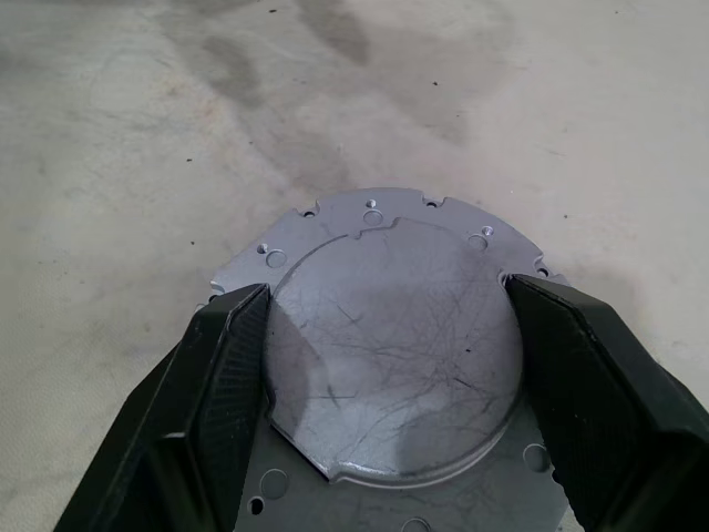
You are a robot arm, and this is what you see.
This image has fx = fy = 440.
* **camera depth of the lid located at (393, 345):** 9 cm.
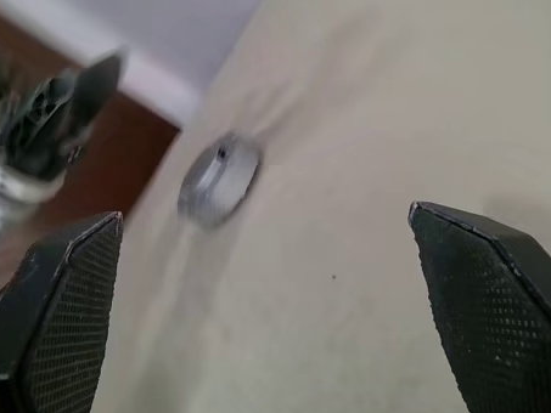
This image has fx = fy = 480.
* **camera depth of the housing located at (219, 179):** 43 cm.
